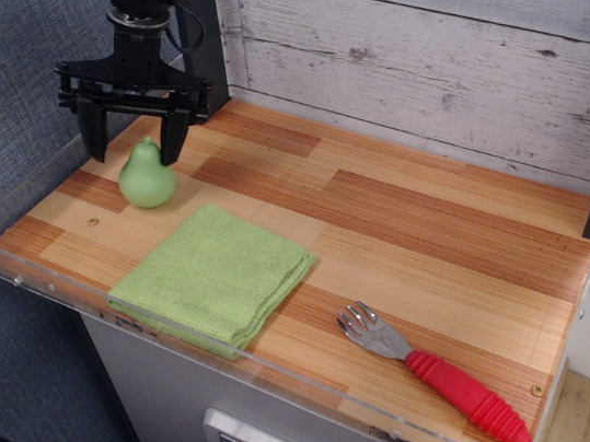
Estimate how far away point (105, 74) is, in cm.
44.5
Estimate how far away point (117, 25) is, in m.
0.41
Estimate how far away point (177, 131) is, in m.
0.47
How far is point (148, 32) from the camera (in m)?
0.41
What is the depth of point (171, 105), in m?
0.47
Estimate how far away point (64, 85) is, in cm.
44.6
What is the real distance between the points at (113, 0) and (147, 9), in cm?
2.2
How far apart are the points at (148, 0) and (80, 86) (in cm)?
8.2
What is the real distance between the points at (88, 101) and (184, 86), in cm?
6.4
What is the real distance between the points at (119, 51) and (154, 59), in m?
0.02
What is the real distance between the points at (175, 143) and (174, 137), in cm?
0.6
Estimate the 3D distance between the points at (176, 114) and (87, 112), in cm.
5.9
